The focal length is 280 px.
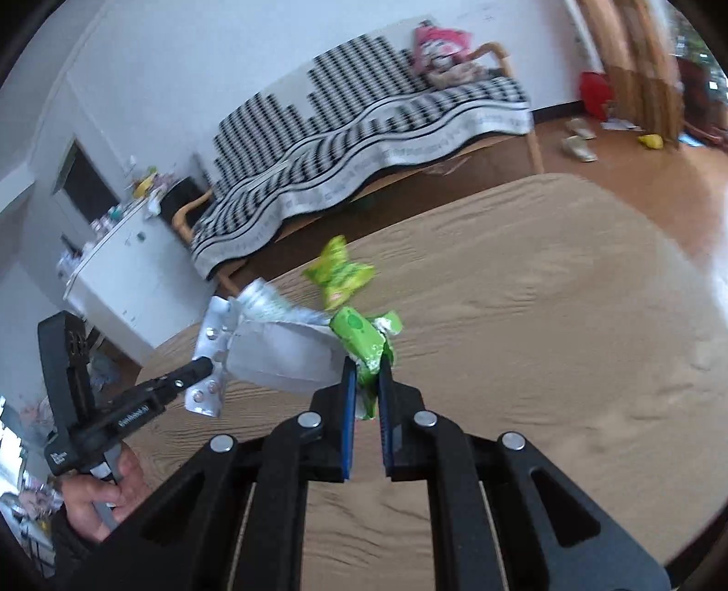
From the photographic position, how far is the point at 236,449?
0.065 metres

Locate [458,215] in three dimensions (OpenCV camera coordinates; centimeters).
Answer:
(14.0, -11.9, 39.1)

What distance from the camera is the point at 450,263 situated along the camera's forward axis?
336 mm

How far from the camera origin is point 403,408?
0.087 meters

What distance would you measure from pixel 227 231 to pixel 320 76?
0.963 metres

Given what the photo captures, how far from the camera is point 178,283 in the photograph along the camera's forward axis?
1.564 metres

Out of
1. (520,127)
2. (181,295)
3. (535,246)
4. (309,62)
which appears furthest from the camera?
(181,295)

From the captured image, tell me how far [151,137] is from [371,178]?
173.8 centimetres

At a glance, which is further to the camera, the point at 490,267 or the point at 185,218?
the point at 185,218

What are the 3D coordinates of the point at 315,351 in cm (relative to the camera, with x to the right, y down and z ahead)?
(-2.5, 2.9, 14.4)

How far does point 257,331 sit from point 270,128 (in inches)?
61.79

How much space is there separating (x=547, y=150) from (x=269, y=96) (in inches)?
62.07

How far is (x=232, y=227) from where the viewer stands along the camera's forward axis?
1121 mm

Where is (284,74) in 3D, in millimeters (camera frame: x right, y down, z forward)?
(-461, -1275, 1206)

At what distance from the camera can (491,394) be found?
0.211 metres

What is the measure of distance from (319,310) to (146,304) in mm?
1483

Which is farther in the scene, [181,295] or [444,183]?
[181,295]

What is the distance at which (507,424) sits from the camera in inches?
7.36

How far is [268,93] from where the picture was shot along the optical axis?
1229mm

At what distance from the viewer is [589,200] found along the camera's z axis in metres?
0.279

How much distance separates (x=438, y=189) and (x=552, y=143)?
783 mm

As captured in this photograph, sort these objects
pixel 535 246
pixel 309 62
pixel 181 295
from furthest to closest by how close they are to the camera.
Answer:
pixel 181 295
pixel 309 62
pixel 535 246

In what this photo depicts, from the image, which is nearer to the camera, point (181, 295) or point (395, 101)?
point (395, 101)
